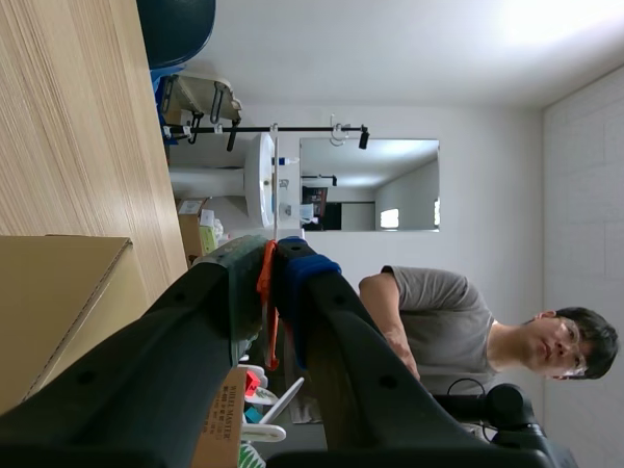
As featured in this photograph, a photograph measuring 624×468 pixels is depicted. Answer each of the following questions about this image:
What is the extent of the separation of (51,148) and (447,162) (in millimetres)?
2557

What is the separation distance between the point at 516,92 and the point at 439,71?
576 mm

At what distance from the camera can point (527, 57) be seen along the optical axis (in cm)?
190.7

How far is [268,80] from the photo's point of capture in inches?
86.31

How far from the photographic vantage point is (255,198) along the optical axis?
2254mm

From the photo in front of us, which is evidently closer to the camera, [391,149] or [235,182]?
[235,182]

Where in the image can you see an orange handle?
[270,314]

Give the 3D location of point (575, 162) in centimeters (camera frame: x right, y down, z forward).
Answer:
(149.6, -40.5, 229.1)

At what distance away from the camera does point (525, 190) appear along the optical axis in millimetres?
2590

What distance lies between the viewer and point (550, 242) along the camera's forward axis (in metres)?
2.524

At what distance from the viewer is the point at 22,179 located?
0.843ft

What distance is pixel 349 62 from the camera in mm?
1989

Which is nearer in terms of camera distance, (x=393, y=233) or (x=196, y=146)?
(x=196, y=146)

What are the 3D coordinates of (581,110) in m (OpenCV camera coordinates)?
(1.494, -0.683, 2.235)

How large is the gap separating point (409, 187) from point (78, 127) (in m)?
2.762

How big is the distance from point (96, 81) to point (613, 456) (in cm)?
280.6

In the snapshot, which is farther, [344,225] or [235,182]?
[344,225]

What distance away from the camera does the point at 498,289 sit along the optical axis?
8.585 feet
